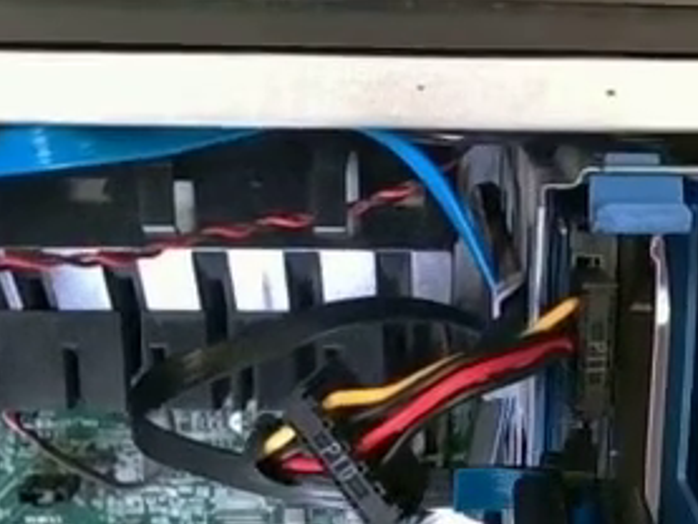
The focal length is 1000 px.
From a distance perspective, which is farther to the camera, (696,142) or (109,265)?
(109,265)

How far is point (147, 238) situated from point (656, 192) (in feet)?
0.373

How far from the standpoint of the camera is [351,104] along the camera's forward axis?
0.489 feet

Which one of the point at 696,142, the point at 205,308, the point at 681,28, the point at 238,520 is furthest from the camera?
the point at 238,520

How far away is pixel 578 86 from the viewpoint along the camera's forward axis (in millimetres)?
145

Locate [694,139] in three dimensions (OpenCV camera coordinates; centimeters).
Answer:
(6.0, -2.1, 16.4)

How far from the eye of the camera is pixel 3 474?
34.3 cm

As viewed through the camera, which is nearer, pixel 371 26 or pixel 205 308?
pixel 371 26

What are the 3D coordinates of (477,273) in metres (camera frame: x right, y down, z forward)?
(0.030, 0.003, 0.225)

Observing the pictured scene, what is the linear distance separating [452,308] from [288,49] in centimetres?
9.5

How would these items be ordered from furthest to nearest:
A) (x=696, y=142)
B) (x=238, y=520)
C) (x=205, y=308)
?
(x=238, y=520)
(x=205, y=308)
(x=696, y=142)

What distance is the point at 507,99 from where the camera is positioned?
146 millimetres

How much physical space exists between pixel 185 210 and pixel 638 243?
0.101 meters

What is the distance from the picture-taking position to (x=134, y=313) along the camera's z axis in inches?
9.63

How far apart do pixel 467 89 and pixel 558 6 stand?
0.059ft

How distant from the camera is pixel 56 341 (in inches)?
9.68

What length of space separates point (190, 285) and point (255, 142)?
1.55 inches

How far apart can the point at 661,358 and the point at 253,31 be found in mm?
92

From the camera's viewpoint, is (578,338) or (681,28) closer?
(681,28)

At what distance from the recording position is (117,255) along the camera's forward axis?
0.231m

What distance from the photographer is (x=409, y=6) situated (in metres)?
0.144

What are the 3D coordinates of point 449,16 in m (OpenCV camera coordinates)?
(0.015, -0.036, 0.144)

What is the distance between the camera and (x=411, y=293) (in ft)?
0.756
